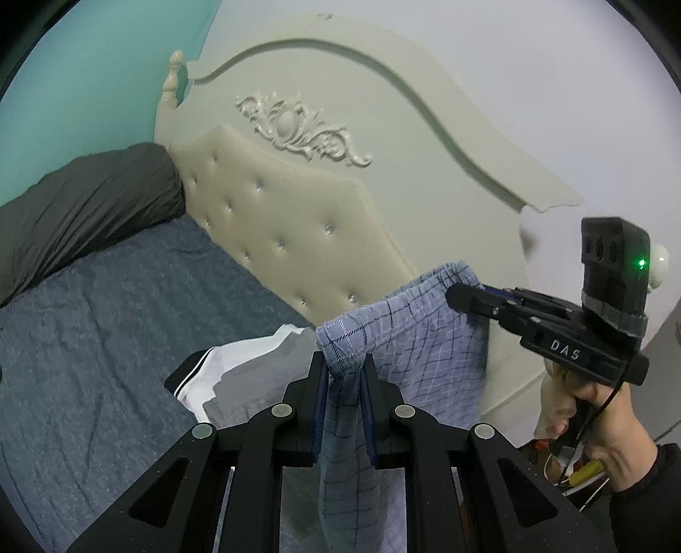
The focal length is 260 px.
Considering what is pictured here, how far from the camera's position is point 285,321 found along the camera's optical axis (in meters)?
0.574

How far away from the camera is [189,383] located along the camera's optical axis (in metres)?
0.346

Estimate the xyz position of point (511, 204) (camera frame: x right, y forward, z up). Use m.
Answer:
(0.236, 0.295, 0.118)

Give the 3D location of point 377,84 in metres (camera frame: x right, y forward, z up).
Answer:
(0.057, 0.314, 0.318)

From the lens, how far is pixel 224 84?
462mm

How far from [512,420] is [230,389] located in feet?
1.700

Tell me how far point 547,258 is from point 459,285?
0.345 metres

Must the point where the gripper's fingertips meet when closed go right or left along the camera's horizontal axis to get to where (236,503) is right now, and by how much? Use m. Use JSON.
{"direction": "left", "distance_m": 0.023}

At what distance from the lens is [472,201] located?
1.069 ft

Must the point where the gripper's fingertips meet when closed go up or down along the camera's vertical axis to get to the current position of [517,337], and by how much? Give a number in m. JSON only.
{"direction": "down", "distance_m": 0.047}

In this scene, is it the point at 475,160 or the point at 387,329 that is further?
the point at 475,160

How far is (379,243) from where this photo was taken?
42.6 centimetres

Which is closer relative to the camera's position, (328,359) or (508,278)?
(328,359)

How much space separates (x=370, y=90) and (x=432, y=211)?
22.1cm

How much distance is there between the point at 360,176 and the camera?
404 mm

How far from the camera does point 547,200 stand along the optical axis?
9.86 inches

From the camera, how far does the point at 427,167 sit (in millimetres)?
340

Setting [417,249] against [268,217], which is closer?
[417,249]

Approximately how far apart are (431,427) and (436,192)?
355mm

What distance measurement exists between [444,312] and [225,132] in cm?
62.6

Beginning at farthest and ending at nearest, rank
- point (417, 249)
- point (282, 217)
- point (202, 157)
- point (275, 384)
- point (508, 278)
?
1. point (202, 157)
2. point (282, 217)
3. point (417, 249)
4. point (508, 278)
5. point (275, 384)

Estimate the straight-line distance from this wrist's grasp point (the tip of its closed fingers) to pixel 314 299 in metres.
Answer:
0.429

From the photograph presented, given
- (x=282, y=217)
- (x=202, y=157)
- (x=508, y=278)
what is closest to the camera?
(x=508, y=278)

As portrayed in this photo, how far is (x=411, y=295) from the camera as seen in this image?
0.167m

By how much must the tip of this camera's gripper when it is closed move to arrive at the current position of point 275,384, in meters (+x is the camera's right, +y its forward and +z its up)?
(-0.068, 0.124, -0.064)

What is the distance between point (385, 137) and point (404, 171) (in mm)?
62

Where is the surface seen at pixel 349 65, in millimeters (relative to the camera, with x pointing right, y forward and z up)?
(13, 317, 371)
